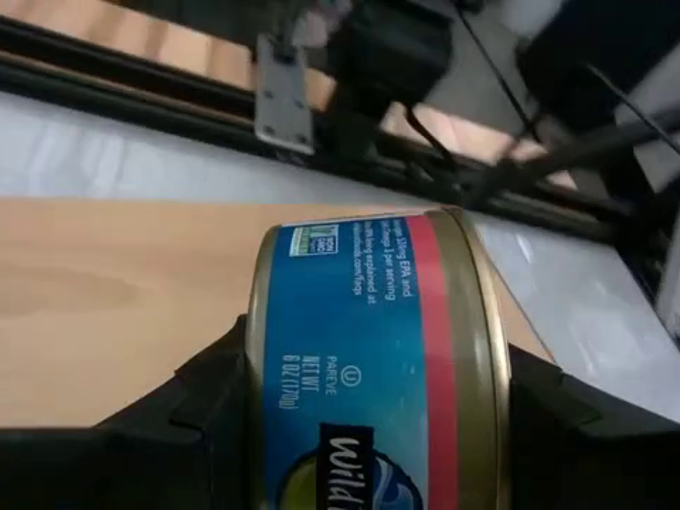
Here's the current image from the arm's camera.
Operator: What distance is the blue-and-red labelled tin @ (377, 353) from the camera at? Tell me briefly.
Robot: Maybe 0.079 m.
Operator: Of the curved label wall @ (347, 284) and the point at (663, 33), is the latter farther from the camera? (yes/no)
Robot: Yes
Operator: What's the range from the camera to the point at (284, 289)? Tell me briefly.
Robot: Somewhere near 0.088 m.
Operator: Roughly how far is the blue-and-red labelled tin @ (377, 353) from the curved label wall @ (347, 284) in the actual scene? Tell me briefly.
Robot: It comes to 0.015 m.
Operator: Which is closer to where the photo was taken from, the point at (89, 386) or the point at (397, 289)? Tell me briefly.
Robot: The point at (397, 289) sits closer.
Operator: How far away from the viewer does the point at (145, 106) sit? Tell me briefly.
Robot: 0.360 m.
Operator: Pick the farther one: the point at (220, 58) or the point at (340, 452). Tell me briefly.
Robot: Farther: the point at (220, 58)
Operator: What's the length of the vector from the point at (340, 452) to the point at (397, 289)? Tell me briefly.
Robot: It comes to 0.030 m.
